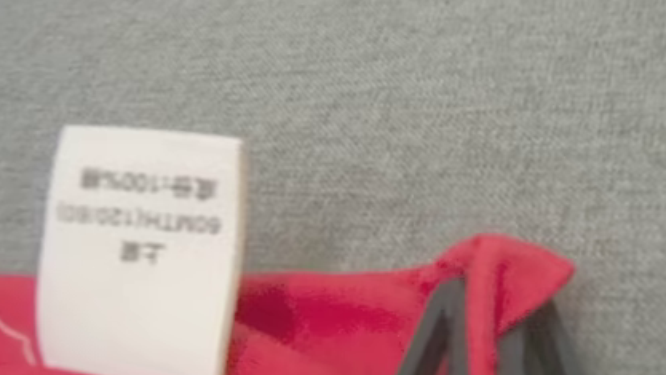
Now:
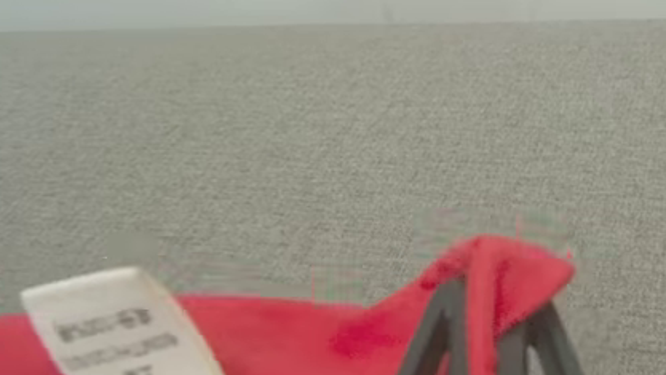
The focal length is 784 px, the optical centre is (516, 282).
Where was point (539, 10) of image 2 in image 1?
out of view
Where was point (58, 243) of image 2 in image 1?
out of view
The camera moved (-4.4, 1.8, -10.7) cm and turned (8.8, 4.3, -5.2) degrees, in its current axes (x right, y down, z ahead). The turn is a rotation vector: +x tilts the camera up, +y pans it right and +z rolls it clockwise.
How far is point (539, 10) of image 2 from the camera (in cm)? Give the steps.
Match in image 1: out of view, so can't triangulate
Depth by eye ≈ 53.0 cm
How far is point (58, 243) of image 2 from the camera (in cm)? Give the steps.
Match in image 1: out of view, so can't triangulate
Depth by eye ≈ 26.1 cm
